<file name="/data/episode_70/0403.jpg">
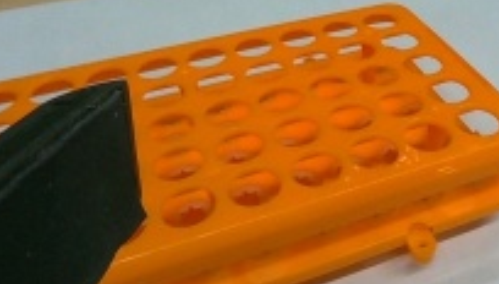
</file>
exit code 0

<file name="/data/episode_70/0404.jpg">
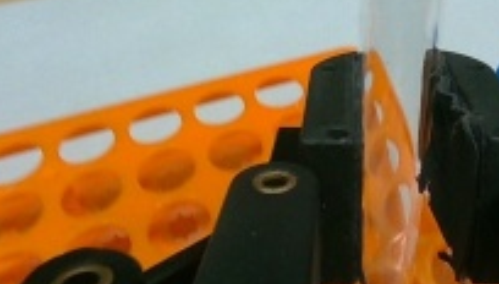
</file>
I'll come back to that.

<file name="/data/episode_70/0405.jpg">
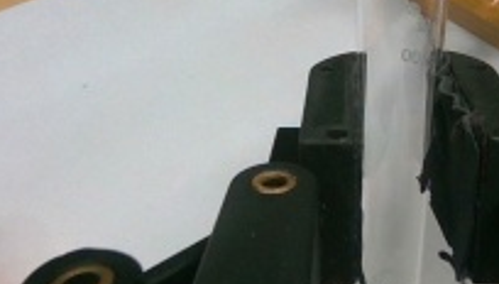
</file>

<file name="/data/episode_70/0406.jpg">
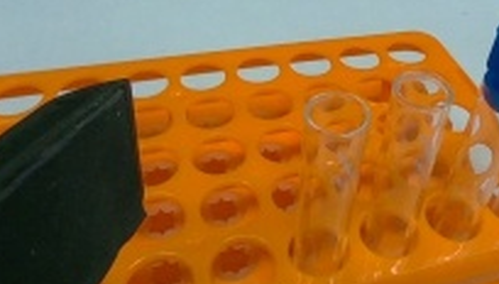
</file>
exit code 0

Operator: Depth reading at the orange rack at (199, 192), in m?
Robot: about 0.179 m
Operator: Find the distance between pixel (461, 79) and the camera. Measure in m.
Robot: about 0.216 m
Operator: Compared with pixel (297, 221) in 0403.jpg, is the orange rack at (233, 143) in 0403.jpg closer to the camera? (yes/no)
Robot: no
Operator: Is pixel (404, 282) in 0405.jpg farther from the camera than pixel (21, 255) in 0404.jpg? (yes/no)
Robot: no
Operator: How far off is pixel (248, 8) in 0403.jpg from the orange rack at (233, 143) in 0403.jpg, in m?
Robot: about 0.201 m
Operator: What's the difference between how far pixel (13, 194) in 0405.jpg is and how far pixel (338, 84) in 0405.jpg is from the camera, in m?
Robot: about 0.171 m
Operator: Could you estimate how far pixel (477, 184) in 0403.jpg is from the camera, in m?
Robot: about 0.203 m
